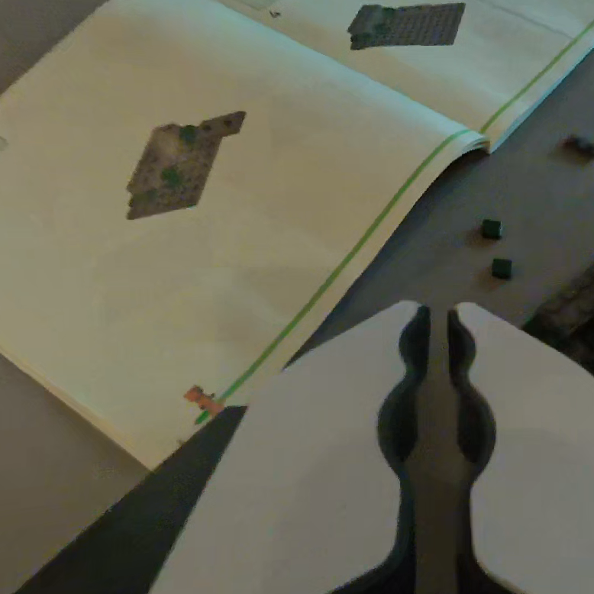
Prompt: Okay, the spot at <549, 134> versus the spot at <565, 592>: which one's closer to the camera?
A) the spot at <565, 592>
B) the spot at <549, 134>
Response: A

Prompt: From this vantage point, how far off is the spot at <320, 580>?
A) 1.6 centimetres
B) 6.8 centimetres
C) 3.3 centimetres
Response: B

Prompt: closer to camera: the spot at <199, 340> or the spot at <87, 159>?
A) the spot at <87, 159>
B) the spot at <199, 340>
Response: B

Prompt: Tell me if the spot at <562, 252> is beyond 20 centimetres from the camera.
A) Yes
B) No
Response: A

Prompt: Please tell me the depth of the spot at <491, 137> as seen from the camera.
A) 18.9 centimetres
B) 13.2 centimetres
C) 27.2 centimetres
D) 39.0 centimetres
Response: C

